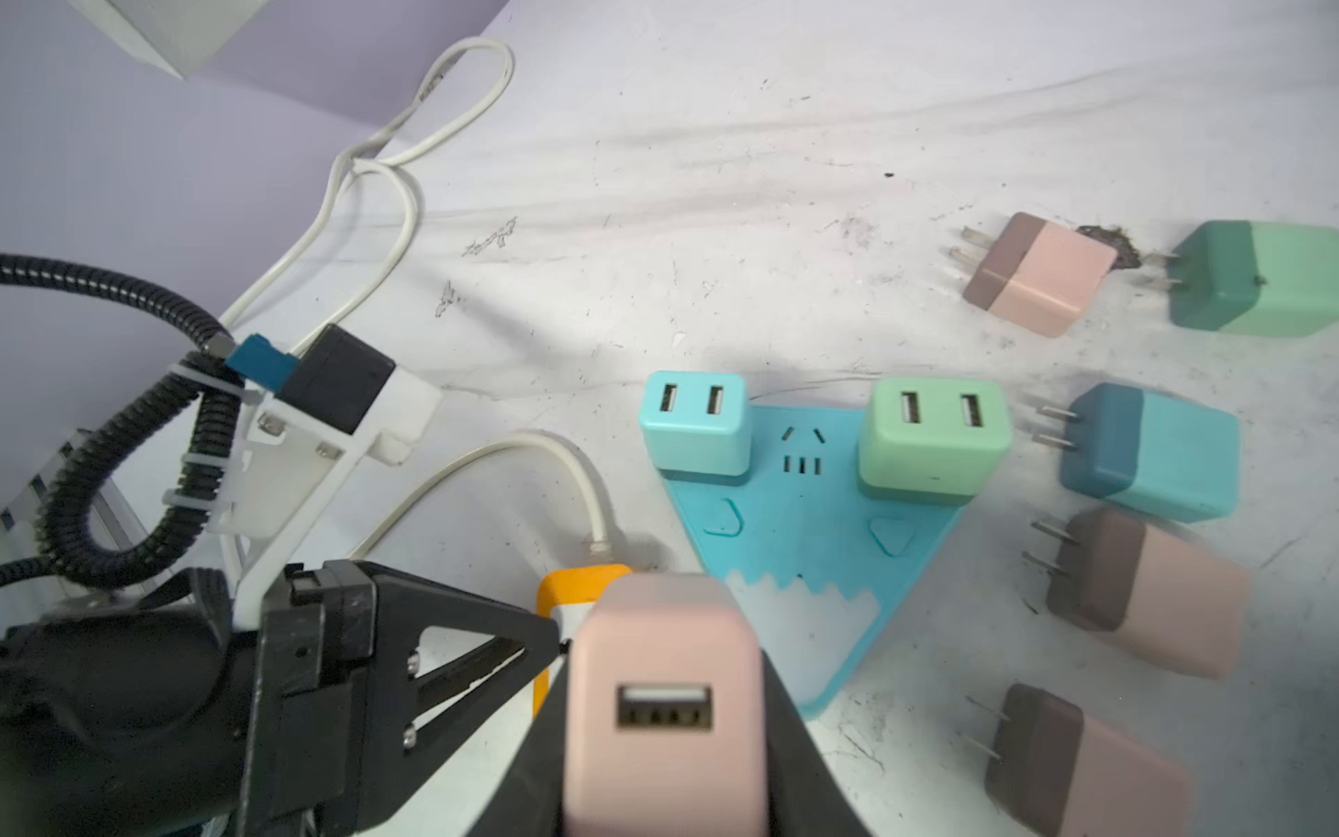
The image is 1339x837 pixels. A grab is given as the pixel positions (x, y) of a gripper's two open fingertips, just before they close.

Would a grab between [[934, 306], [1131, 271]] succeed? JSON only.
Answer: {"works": true}

